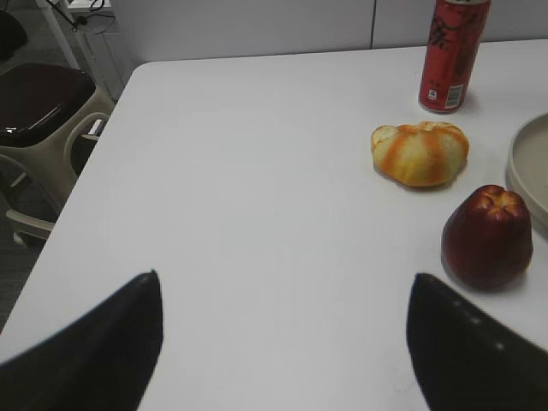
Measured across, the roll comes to 9.8 cm.
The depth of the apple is 32.9 cm.
